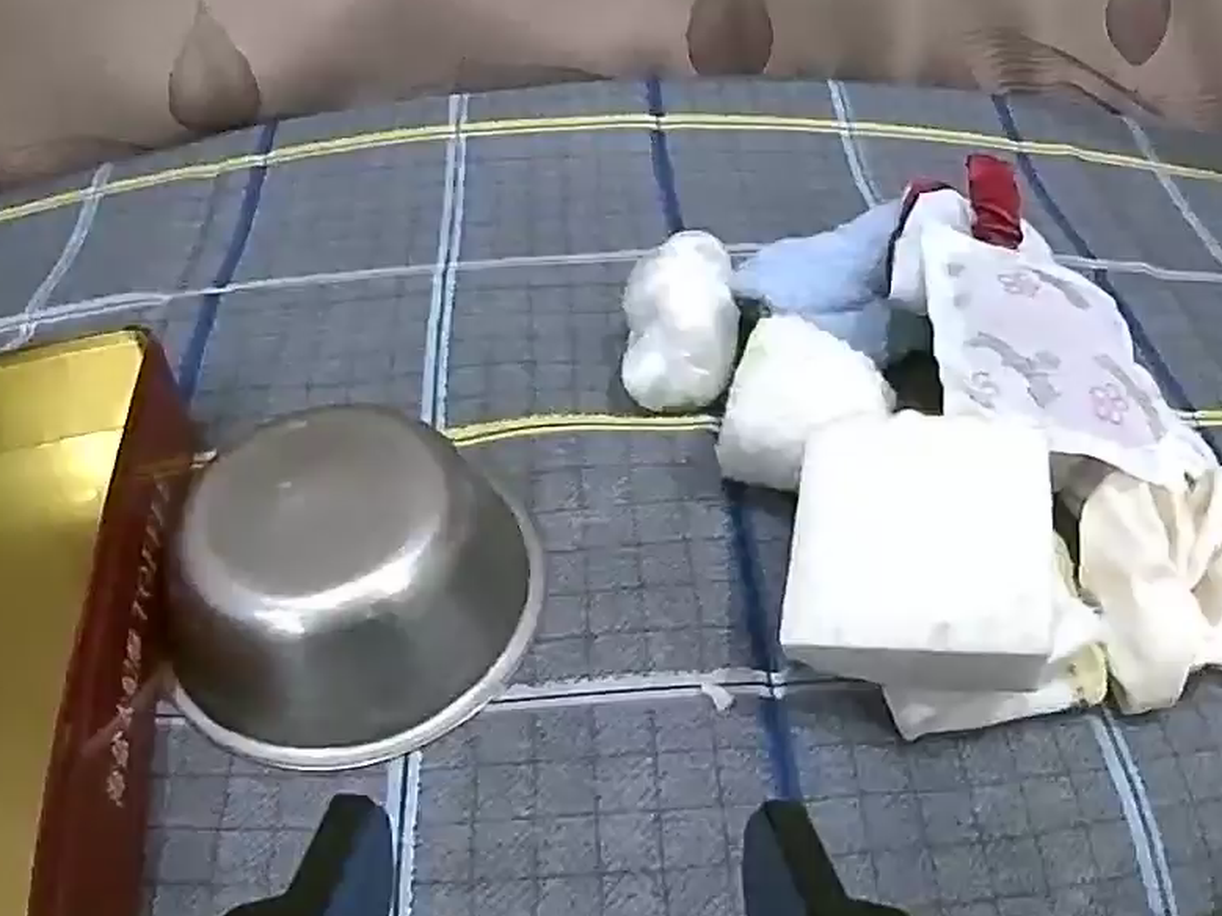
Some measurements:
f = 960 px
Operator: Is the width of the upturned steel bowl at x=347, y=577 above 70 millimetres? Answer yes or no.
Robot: Yes
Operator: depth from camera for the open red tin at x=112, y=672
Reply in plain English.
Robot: The distance between the camera and the open red tin at x=112, y=672 comes out to 239 millimetres.
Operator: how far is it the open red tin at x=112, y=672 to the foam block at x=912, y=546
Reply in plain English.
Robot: Going straight from the open red tin at x=112, y=672 to the foam block at x=912, y=546 covers 214 millimetres.
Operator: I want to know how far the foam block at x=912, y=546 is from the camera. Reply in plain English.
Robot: The distance between the lens and the foam block at x=912, y=546 is 234 millimetres.
